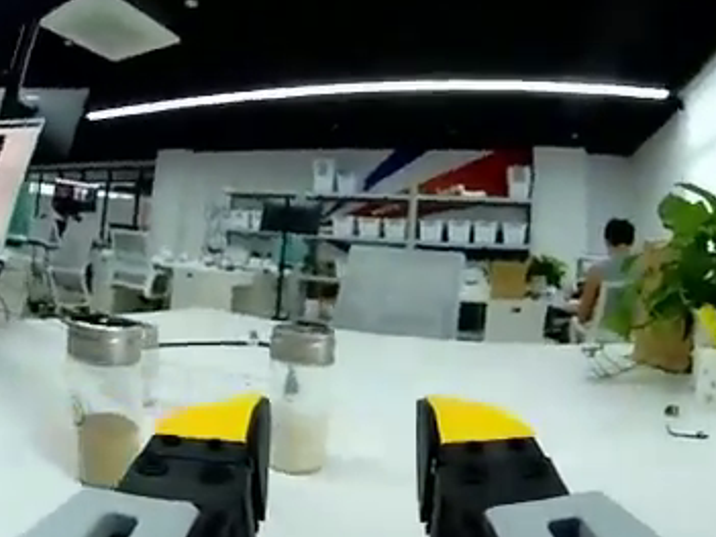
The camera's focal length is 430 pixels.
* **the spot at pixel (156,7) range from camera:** 8.6 ft
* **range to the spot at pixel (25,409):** 1.0 ft
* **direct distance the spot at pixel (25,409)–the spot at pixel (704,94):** 14.4 ft
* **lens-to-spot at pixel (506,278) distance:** 9.4 ft
